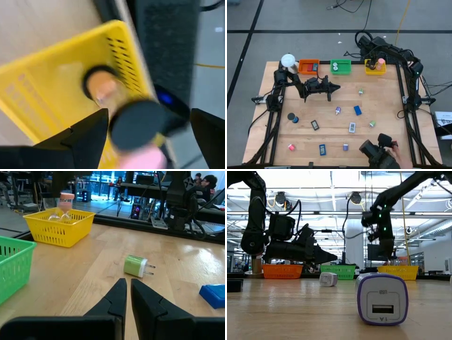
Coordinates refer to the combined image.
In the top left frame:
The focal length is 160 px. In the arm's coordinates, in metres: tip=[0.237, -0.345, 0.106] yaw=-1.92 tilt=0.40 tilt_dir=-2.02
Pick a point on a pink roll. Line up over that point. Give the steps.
Pink roll: pixel (144, 161)
Where the gripper would land: (143, 108)
Error right in the image ≈ 0.003 m
Error up in the image ≈ -0.057 m
Image right, in the arm's axes = (cos(yaw), sin(yaw)) = (cos(-1.92), sin(-1.92)) = (-0.342, -0.940)
Image up, in the arm's axes = (-sin(yaw), cos(yaw)) = (0.940, -0.342)
Move = error right × image right + error up × image up = 0.003 × (-0.342, -0.940) + (-0.057) × (0.940, -0.342) = (-0.055, 0.017) m
Target = tip + move = (0.237, -0.345) + (-0.055, 0.017) = (0.182, -0.328) m
Length of the move = √((-0.055)² + 0.017²) = 0.058 m
Already lined up (within 0.02 m)? 0.058 ≥ 0.02, so no
